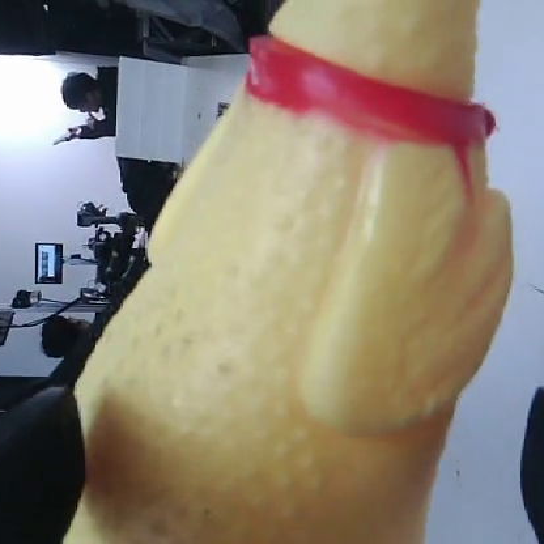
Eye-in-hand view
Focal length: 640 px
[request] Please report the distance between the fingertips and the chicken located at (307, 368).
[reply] 0.034m.
